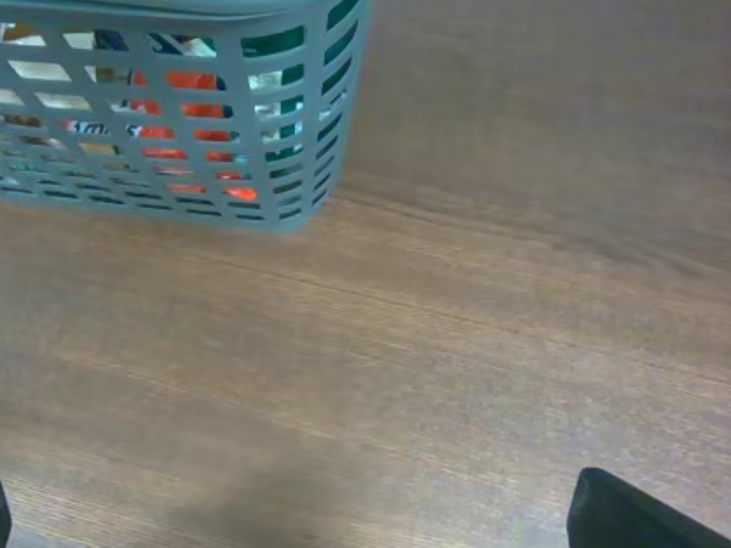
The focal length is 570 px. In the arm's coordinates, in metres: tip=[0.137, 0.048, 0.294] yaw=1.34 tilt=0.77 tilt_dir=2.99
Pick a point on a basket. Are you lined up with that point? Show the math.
Basket: at (145, 95)
Spot straight below the gripper: (323, 491)
Error right in the picture ≈ -0.075 m
Error up in the picture ≈ 0.169 m
Picture right, in the arm's axes = (cos(yaw), sin(yaw)) = (cos(1.34), sin(1.34)) = (0.229, 0.973)
Picture up, in the arm's axes = (-sin(yaw), cos(yaw)) = (-0.973, 0.229)
Move = error right × picture right + error up × picture up = -0.075 × (0.229, 0.973) + 0.169 × (-0.973, 0.229) = (-0.182, -0.034) m
Target = tip + move = (0.137, 0.048) + (-0.182, -0.034) = (-0.045, 0.014) m
Distance to move = √((-0.182)² + (-0.034)²) = 0.185 m
Lined up (within 0.02 m)? 0.185 ≥ 0.02, so no
